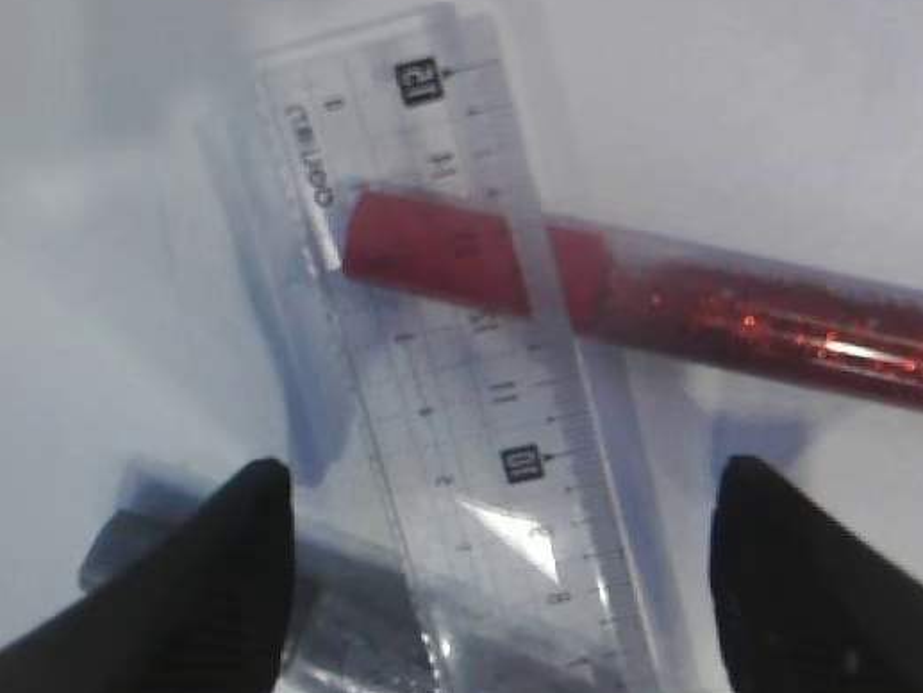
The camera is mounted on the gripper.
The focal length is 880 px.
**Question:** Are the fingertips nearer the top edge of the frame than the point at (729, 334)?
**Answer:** No

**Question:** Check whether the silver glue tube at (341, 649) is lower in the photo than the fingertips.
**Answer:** Yes

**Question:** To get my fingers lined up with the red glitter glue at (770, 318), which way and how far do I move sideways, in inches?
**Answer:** Right by 1.4 inches

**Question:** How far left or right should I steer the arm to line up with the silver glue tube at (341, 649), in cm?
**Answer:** Left by 2.3 centimeters

